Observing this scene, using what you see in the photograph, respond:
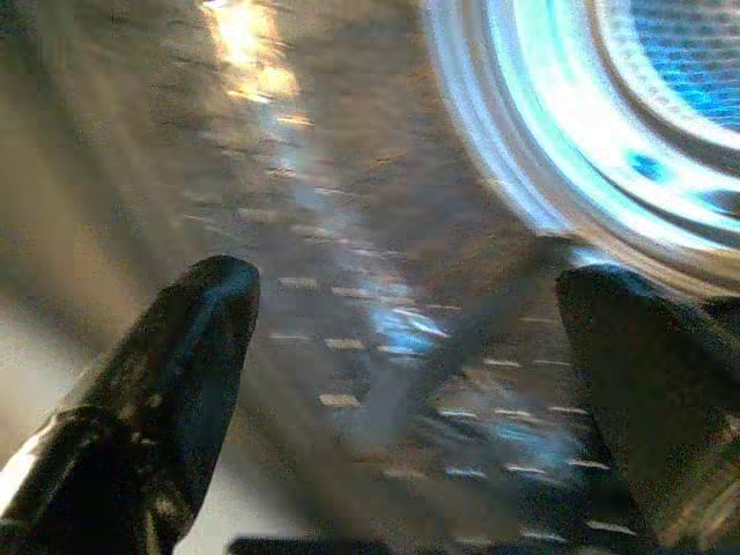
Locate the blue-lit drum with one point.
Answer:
(602, 139)

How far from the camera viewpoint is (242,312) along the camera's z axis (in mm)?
84

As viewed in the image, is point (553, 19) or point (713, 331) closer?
point (713, 331)

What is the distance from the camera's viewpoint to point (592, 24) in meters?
0.456

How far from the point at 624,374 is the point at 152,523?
7.5cm

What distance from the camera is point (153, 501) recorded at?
6.0 centimetres

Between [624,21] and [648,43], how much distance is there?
3.0 centimetres

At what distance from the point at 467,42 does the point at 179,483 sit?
517mm

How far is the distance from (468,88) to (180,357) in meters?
0.496

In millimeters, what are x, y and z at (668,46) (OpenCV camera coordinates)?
(279, -211, 437)

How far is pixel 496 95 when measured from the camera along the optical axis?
0.492m

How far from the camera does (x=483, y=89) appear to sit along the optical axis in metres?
0.493

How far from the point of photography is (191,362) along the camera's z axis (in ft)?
0.211

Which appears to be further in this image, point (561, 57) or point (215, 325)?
point (561, 57)

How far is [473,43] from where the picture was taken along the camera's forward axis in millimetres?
485

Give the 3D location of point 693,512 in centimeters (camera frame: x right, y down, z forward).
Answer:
(4.3, 3.2, 6.2)

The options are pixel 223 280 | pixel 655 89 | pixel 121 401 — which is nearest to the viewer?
pixel 121 401

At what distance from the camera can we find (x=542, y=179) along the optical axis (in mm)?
496
